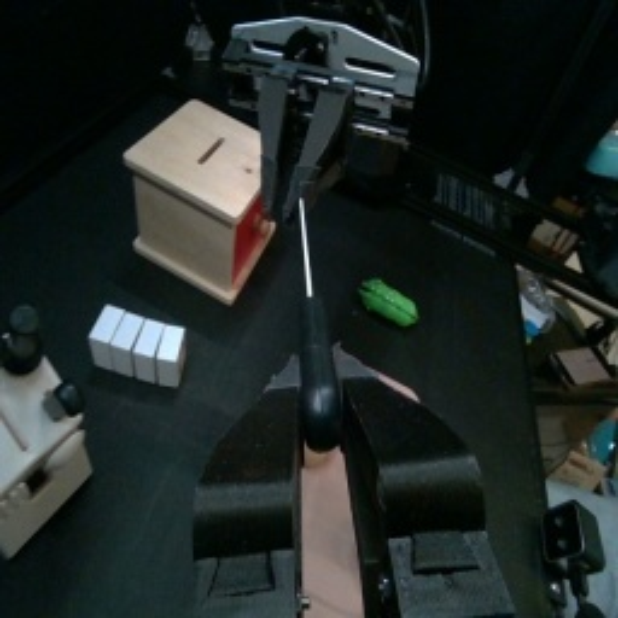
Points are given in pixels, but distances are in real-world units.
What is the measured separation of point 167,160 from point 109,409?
0.21 metres

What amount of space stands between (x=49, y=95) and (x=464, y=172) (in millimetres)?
742

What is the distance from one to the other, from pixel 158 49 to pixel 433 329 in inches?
26.04

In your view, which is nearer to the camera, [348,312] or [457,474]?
[457,474]

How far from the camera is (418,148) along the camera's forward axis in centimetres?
80.3

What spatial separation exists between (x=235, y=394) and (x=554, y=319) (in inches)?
26.38

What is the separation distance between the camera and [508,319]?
22.58 inches

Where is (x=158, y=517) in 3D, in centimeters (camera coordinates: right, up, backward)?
(-13.5, -13.8, -33.5)

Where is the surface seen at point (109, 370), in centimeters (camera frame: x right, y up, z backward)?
(-21.2, -4.7, -39.9)

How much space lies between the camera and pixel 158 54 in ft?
2.45

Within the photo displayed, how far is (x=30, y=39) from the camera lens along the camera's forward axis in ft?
1.65

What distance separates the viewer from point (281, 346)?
0.46m

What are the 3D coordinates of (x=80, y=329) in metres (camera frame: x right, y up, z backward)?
(-0.255, -0.015, -0.419)

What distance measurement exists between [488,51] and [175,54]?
2.051ft

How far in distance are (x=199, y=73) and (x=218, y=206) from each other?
0.52 m

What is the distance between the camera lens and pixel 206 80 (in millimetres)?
790

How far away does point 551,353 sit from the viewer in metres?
0.71

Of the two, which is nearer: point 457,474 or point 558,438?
point 457,474

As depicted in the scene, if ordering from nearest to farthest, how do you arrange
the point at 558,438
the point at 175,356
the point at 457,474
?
the point at 457,474 < the point at 175,356 < the point at 558,438

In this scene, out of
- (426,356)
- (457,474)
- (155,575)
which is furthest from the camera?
(426,356)

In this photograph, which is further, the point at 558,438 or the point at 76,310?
the point at 558,438

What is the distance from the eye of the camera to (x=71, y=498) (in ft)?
1.07

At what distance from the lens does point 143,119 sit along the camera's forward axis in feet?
2.21
